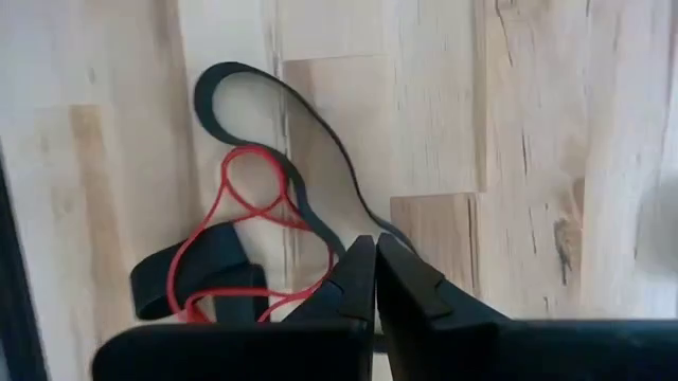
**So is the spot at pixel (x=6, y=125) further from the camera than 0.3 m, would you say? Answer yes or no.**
no

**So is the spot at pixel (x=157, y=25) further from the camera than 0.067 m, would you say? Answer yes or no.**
yes

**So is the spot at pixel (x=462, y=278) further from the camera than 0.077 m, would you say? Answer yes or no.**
yes

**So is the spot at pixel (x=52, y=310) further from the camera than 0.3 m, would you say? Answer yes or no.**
no

